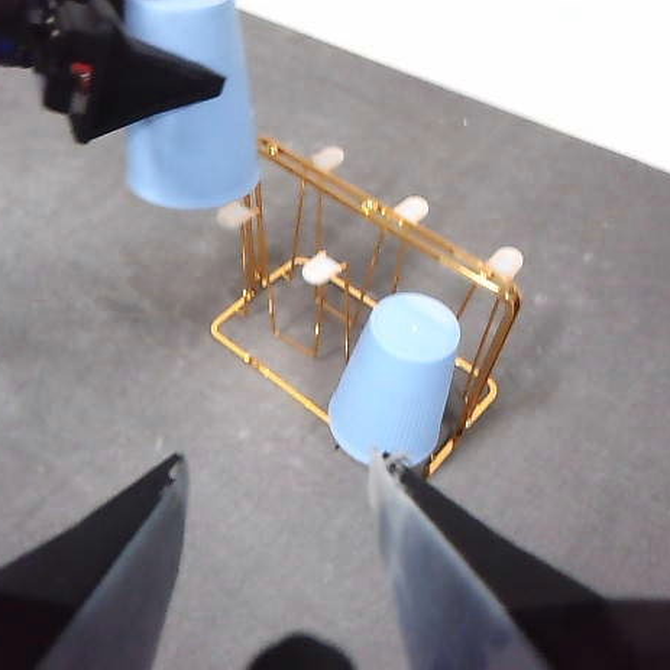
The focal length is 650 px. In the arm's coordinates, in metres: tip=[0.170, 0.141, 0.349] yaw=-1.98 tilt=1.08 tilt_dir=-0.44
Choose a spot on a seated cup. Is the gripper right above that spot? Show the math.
Seated cup: at (397, 382)
Going straight down, the gripper lands: below the image
Error right in the image ≈ 0.077 m
Error up in the image ≈ 0.187 m
Image right, in the arm's axes = (cos(yaw), sin(yaw)) = (cos(-1.98), sin(-1.98)) = (-0.398, -0.917)
Image up, in the arm's axes = (-sin(yaw), cos(yaw)) = (0.917, -0.398)
Move = error right * image right + error up * image up = 0.077 * (-0.398, -0.917) + 0.187 * (0.917, -0.398) = (0.141, -0.145) m
Goal = tip + move = (0.170, 0.141) + (0.141, -0.145) = (0.311, -0.004) m
Length of the move = sqrt(0.141^2 + (-0.145)^2) = 0.202 m
Lined up (within 0.02 m)? 0.202 >= 0.02, so no
